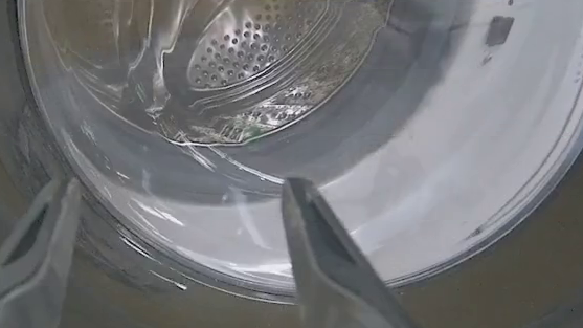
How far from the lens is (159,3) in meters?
0.374

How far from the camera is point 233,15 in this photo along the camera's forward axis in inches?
15.69

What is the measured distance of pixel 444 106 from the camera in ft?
1.469

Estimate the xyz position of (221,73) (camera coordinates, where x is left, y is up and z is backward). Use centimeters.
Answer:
(5.9, 7.4, -41.6)

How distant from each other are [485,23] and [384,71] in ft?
0.262

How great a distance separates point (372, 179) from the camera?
46.0cm

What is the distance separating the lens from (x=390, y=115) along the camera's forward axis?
45.1cm

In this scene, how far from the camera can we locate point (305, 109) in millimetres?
447

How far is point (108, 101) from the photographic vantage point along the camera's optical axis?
1.258ft

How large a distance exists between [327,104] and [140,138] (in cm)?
16.0

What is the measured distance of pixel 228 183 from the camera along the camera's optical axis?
0.424 metres

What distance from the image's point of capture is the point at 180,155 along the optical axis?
16.31 inches

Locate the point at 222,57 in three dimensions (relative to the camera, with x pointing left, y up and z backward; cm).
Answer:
(5.7, 8.6, -41.1)

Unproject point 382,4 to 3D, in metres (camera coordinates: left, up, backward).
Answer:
(-0.068, 0.124, -0.418)

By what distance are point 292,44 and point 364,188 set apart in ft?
0.451
